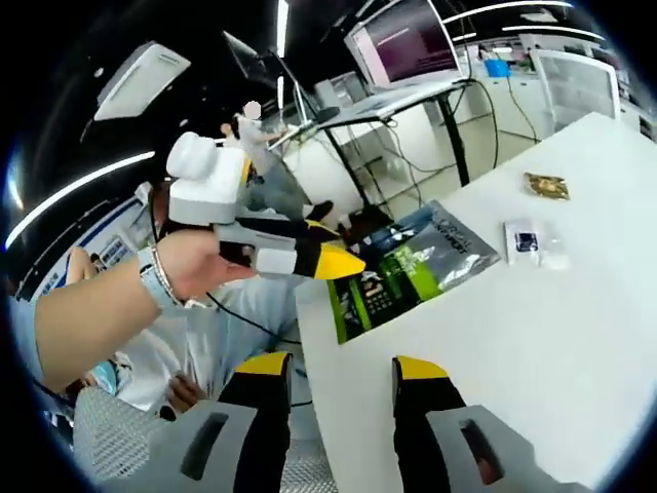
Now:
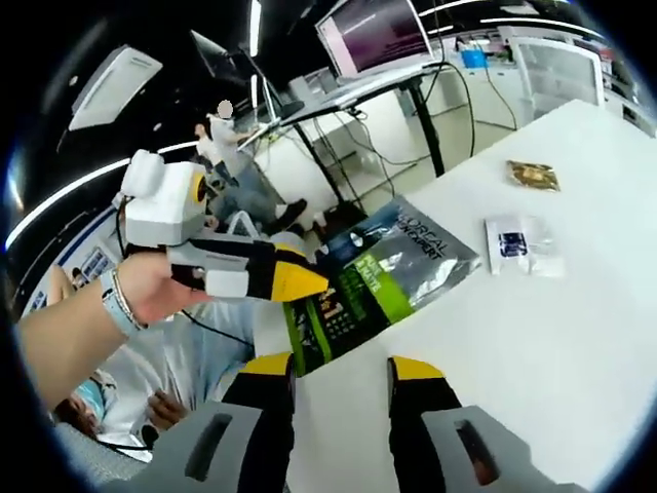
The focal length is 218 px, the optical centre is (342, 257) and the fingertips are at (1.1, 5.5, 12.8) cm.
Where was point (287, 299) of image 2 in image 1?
[330, 277]
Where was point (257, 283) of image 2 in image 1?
[303, 263]
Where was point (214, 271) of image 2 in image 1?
[264, 249]
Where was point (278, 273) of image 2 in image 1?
[323, 255]
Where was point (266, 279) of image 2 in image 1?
[310, 260]
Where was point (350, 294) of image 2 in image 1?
[389, 277]
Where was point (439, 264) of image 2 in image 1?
[465, 257]
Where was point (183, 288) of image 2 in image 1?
[227, 265]
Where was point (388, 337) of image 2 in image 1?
[420, 313]
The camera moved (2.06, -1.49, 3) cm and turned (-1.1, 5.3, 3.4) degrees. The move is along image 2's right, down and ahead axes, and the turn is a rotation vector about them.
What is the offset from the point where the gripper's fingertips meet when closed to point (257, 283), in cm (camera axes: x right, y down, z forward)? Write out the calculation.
Same point in image 1: (303, 263)
Lens distortion: too large to triangulate
Estimated depth ~ 16.0 cm
Right of the camera ~ -6.7 cm
Down from the camera ~ 2.1 cm
Offset = (right, down, depth) - fingertips = (-6.7, 2.1, 16.0) - (1.1, 5.5, 12.8) = (-7.8, -3.4, 3.2) cm
Would the fingertips close on that exact spot? no
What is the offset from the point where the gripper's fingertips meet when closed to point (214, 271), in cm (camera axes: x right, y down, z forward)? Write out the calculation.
Same point in image 1: (264, 249)
Lens distortion: too large to triangulate
Estimated depth ~ 13.6 cm
Right of the camera ~ -9.2 cm
Down from the camera ~ 1.0 cm
Offset = (right, down, depth) - fingertips = (-9.2, 1.0, 13.6) - (1.1, 5.5, 12.8) = (-10.3, -4.5, 0.8) cm
Would the fingertips close on that exact spot? no
